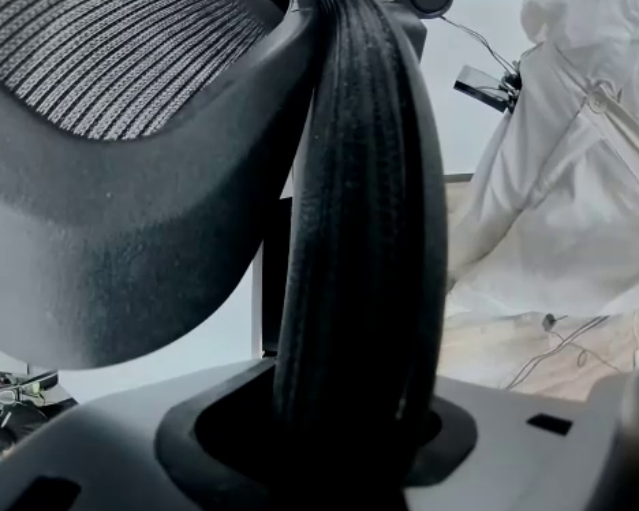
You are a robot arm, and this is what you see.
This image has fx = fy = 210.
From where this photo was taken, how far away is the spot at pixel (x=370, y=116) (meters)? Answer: 0.063
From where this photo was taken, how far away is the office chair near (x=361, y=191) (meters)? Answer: 0.062
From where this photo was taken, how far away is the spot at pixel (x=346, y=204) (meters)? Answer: 0.062
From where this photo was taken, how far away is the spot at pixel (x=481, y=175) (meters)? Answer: 0.548
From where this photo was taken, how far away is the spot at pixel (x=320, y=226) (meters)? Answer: 0.064
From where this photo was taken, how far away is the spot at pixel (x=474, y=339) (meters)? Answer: 0.742
